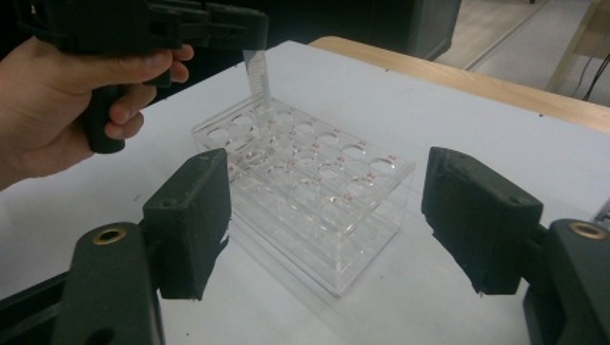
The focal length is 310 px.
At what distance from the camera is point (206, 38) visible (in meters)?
0.20

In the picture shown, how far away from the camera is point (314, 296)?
0.713 ft

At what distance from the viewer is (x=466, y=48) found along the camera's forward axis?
212.7 centimetres

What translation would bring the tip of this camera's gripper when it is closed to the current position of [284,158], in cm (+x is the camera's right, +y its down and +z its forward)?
(-2.3, -1.6, 11.0)

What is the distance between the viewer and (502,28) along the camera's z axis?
2.36 m

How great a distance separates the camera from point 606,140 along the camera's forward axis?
316mm

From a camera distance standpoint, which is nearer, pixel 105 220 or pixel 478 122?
pixel 105 220

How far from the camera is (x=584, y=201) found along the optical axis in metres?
0.26

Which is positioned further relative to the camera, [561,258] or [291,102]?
[291,102]

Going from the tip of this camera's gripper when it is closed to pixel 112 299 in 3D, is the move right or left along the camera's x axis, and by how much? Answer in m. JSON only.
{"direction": "left", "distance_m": 0.040}

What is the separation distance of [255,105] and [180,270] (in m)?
0.21

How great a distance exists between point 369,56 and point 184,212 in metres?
0.53

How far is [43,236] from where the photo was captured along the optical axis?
26.7cm

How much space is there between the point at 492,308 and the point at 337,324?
10.3 cm

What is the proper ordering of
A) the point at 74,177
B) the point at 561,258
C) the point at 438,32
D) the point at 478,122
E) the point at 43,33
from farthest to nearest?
the point at 438,32 → the point at 478,122 → the point at 74,177 → the point at 43,33 → the point at 561,258

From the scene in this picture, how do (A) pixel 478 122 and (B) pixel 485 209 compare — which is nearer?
(B) pixel 485 209

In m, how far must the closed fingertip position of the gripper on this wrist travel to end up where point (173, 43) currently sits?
0.13

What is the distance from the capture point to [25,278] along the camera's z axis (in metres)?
0.24

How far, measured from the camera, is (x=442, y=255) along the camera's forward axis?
0.23 meters

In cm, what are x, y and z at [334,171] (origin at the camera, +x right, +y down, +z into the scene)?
(2.0, 0.0, 20.9)

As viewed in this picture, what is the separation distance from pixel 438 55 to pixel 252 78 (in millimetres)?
1910

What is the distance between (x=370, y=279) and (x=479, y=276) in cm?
15.3

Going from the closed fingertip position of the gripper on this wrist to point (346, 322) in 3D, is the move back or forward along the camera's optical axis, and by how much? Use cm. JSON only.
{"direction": "forward", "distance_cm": 9.1}

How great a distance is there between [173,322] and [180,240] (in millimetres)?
174

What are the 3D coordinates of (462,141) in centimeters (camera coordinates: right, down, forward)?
(16.6, -3.2, 32.9)

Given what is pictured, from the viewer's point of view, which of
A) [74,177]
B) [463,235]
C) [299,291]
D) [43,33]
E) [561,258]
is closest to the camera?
[561,258]

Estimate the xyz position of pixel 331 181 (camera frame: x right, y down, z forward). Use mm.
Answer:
(17, 6, 202)
